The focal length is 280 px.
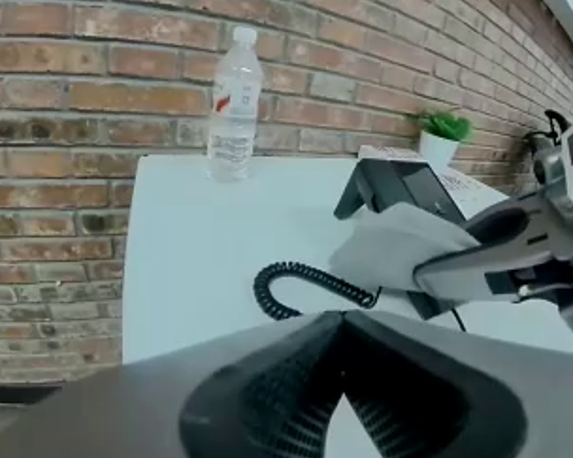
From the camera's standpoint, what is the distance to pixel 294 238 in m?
0.34

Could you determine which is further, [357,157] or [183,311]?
[357,157]

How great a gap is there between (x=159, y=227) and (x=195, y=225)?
0.04m

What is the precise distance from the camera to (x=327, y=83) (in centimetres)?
53.4

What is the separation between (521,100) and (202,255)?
1.28 meters

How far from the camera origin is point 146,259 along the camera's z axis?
273 millimetres

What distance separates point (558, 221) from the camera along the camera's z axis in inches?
4.84

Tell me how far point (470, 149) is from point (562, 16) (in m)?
0.70

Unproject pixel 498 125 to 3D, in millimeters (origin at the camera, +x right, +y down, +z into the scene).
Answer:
(803, -374, 847)

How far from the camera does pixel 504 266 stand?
0.14 meters

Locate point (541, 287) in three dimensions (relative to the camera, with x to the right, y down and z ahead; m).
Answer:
(0.152, 0.043, 0.134)

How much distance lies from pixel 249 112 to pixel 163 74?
184 millimetres

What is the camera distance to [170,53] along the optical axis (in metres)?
0.41

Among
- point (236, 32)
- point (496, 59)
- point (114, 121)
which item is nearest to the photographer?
point (236, 32)

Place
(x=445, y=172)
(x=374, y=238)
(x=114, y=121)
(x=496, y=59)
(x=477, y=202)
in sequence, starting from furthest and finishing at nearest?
(x=496, y=59)
(x=445, y=172)
(x=477, y=202)
(x=114, y=121)
(x=374, y=238)

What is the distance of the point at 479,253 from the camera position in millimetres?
162

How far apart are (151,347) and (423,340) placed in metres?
0.19

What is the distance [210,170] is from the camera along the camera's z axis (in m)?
0.44

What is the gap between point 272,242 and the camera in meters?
0.33

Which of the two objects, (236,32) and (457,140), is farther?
(457,140)

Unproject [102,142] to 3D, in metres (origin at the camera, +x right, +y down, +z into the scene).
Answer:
(-0.321, -0.136, 0.446)

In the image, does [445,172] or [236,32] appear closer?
[236,32]

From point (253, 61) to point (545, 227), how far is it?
38.5cm
